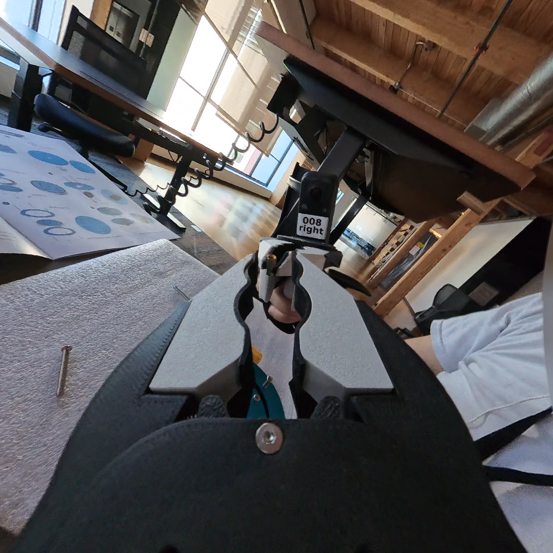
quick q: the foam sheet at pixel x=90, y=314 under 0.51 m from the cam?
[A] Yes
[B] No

[A] Yes

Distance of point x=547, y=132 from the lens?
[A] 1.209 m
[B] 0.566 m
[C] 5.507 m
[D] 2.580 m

[D] 2.580 m

